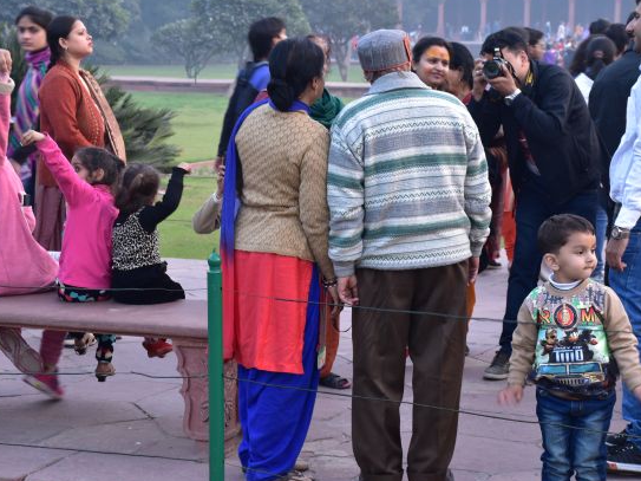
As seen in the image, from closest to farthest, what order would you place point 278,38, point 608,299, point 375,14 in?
point 608,299 < point 278,38 < point 375,14

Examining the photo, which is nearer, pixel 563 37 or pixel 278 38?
pixel 278 38

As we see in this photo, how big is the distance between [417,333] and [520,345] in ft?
1.37

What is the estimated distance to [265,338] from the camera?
12.8 ft

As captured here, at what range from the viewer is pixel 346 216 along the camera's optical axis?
375cm

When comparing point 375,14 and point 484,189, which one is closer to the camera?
point 484,189

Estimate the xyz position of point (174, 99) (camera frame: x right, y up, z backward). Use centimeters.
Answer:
(-369, 355, -3167)

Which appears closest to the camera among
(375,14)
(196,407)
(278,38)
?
(196,407)

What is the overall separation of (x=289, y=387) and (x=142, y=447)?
837 millimetres

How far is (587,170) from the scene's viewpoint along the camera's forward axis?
493 centimetres

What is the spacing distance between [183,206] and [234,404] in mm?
7964

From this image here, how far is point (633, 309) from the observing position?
415 centimetres

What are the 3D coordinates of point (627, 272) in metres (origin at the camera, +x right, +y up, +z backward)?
(1.03, -0.11, -4.16)

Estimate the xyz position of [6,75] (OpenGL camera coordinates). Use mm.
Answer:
(-1162, 612, -4659)

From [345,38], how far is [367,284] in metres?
41.5

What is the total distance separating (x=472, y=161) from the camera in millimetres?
3863

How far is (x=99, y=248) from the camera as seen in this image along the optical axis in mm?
4800

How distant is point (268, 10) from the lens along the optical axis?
134 ft

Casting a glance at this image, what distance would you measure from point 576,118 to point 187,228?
20.0 ft

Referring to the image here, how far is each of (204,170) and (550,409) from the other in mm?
12039

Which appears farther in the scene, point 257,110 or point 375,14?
point 375,14

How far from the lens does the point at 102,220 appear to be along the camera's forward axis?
480 centimetres

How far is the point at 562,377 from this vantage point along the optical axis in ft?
11.4
